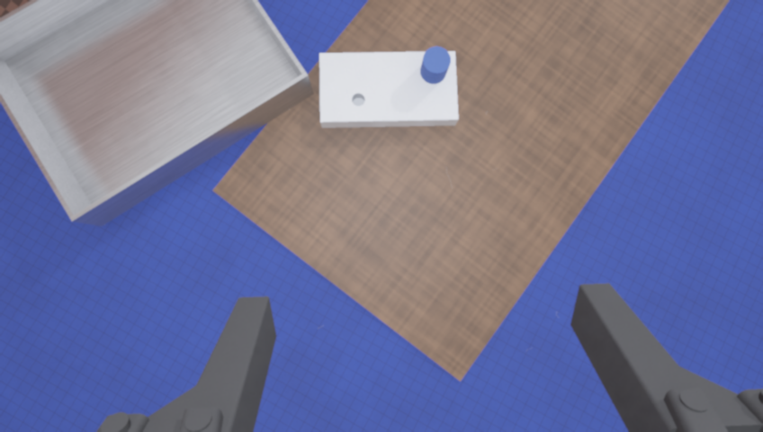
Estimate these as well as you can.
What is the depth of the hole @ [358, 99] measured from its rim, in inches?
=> 0.4
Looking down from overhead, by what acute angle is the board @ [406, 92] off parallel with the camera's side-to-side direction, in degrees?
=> 1
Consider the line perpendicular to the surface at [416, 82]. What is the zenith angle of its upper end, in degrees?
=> 0
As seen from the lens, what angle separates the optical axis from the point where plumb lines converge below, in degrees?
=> 7
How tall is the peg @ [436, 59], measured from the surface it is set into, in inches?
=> 0.9
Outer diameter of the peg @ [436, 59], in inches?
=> 0.9
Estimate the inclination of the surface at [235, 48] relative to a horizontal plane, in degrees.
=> 0
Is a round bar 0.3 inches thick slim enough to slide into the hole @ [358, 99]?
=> yes
